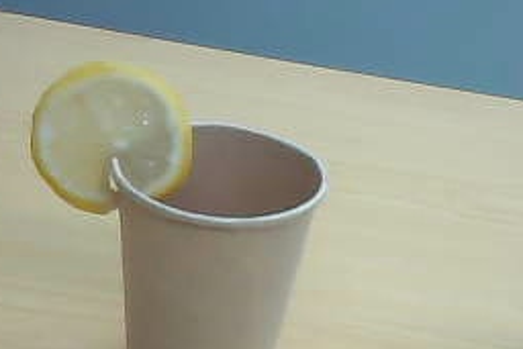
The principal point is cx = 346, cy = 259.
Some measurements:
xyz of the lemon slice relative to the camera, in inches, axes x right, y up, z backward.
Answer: (-3.1, 1.6, -12.0)
